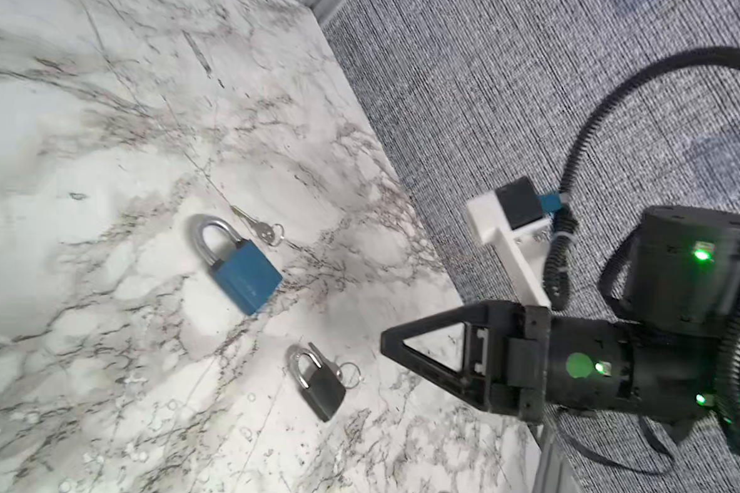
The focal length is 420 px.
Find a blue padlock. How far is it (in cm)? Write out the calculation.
Pixel: (246, 276)
Edge pixels: (214, 278), (253, 243)
Size in pixels = √((253 − 214)² + (278 − 243)²) = 52 px
Actual size ≈ 3.9 cm
Depth = focal length × actual size / size in pixels = 420 × 3.9 / 52 = 31.5 cm
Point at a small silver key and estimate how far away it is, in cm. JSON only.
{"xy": [268, 231], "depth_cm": 35.7}
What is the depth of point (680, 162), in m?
0.512
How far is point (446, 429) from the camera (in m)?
0.436
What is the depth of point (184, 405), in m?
0.241
